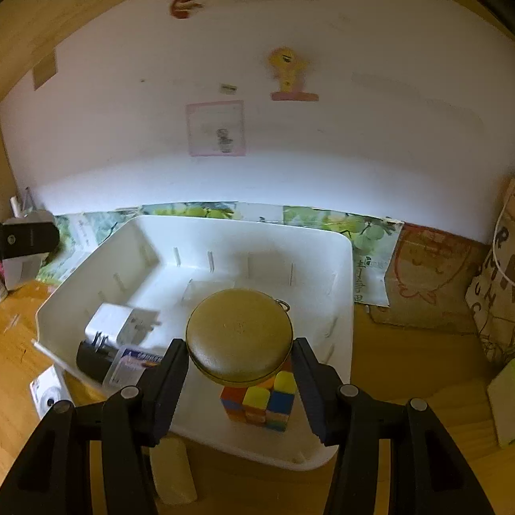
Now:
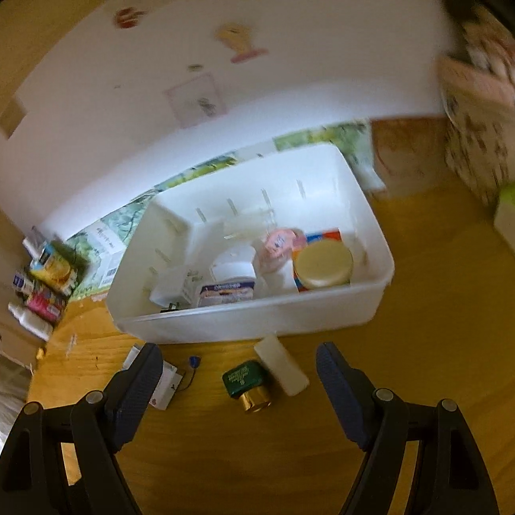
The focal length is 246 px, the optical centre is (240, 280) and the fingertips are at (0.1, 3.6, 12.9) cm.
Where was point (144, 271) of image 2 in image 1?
[93, 292]
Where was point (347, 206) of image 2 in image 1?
[333, 316]
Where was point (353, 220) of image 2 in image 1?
[330, 338]
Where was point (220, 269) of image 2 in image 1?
[160, 330]
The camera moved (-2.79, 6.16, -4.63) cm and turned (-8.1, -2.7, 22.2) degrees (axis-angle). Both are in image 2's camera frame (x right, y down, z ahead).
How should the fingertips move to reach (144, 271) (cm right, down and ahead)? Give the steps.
In image 1: (93, 292)
Lens distortion: too large to triangulate
Depth ≈ 34.0 cm
Right of the camera ≈ -14.1 cm
Down from the camera ≈ -1.3 cm
Offset = (right, down, depth) - fingertips = (-14.1, -1.3, 34.0) - (0.1, 3.6, 12.9) = (-14.2, -4.9, 21.1) cm
Between the fingers? no
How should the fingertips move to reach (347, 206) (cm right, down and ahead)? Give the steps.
In image 1: (333, 316)
Lens distortion: too large to triangulate
Depth ≈ 30.1 cm
Right of the camera ≈ 14.6 cm
Down from the camera ≈ -10.1 cm
Offset = (right, down, depth) - fingertips = (14.6, -10.1, 30.1) - (0.1, 3.6, 12.9) = (14.5, -13.7, 17.2) cm
Between the fingers? no
